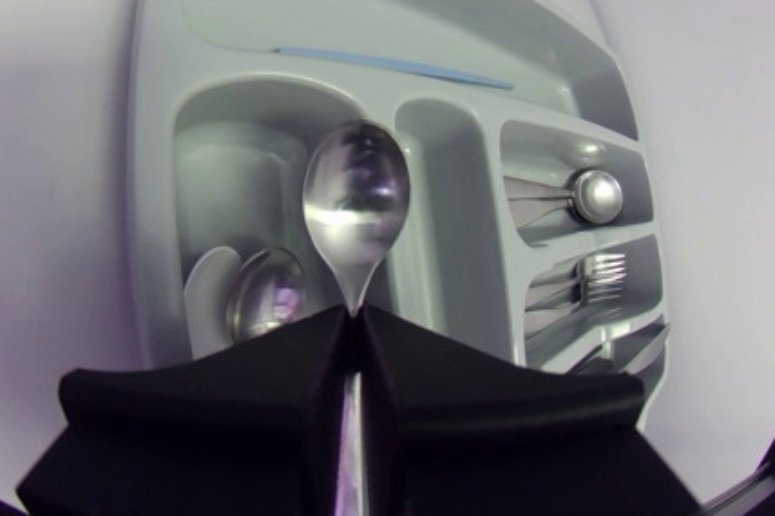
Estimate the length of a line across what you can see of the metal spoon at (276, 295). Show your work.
Actual span ≈ 2.1 cm
Edge pixels: (230, 295), (303, 295)
Span in pixels = 303 − 230 = 73 px
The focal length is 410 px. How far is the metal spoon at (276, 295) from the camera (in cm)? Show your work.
Depth = focal length × actual span ÷ span in pixels = 410 × 2.1 ÷ 73 = 11.8 cm
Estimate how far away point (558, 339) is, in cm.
21.7
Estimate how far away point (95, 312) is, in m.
0.10
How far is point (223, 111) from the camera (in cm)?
11.5
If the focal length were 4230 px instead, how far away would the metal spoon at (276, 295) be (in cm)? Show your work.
Depth = focal length × actual span ÷ span in pixels = 4230 × 2.1 ÷ 73 = 121.7 cm
